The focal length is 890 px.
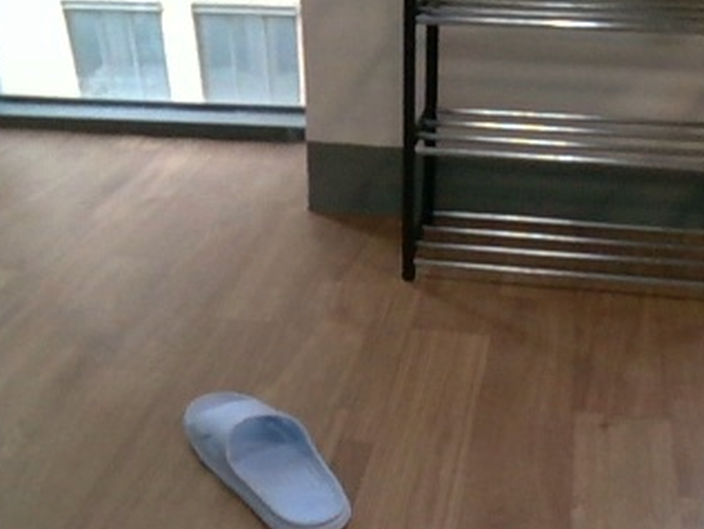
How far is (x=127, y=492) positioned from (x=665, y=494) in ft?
1.755

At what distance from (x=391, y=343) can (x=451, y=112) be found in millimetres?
404

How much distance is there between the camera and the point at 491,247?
1.344 meters

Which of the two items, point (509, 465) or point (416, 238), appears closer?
point (509, 465)

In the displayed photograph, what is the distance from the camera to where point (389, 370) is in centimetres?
106.4

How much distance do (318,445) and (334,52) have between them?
63.7 cm

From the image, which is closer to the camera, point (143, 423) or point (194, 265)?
point (143, 423)

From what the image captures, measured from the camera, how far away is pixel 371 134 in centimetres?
137.1

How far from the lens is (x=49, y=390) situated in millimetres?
1042

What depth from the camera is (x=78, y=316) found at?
1.201m

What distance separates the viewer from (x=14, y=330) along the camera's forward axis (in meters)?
1.174

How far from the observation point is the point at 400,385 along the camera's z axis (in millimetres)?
1032

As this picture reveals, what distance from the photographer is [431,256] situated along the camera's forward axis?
1320 mm

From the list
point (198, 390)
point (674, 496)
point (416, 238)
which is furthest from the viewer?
point (416, 238)

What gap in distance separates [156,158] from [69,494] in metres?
0.986

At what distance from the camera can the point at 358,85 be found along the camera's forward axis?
1346mm

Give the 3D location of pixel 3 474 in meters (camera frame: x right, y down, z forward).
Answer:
(-0.358, 0.216, 0.904)

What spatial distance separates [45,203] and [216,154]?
13.84 inches

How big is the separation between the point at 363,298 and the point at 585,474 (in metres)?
0.451

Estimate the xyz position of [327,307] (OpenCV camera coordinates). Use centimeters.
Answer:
(-3.2, 6.0, 120.6)

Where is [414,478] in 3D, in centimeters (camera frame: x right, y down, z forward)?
(6.3, 21.8, 88.0)

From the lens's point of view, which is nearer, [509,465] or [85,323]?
[509,465]

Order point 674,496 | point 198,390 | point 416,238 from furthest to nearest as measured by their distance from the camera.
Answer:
point 416,238, point 198,390, point 674,496
